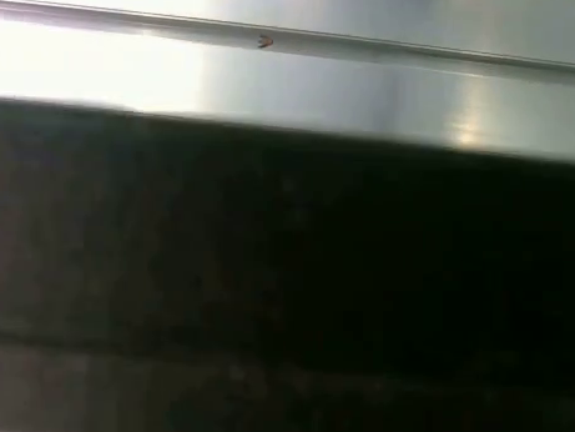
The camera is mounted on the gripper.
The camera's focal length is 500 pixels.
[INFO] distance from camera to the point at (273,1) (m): 0.198
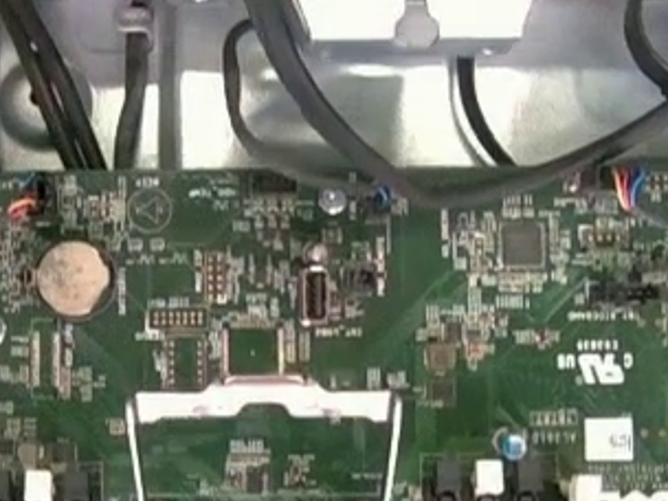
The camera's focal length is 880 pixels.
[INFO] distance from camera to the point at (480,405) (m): 0.242
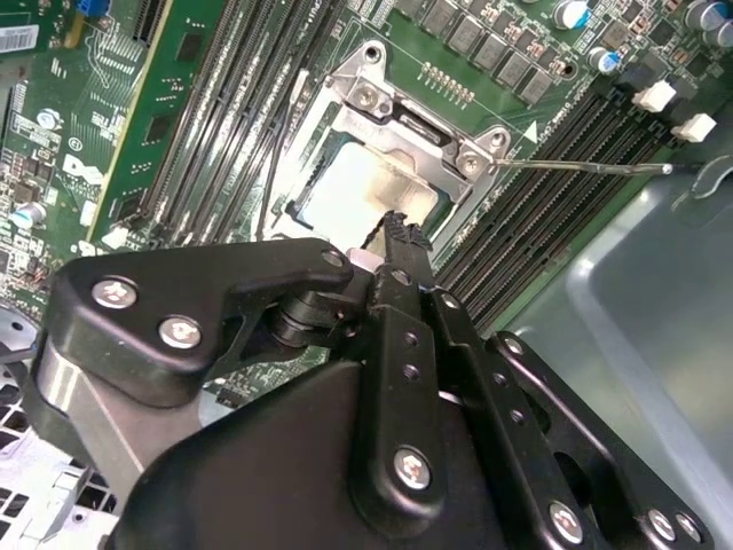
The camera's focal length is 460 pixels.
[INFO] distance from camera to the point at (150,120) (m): 0.147
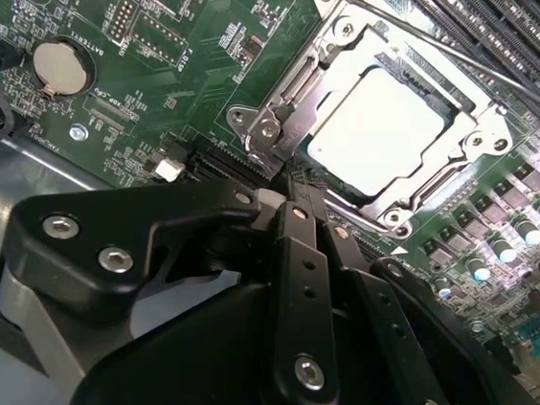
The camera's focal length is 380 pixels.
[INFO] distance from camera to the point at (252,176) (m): 0.168
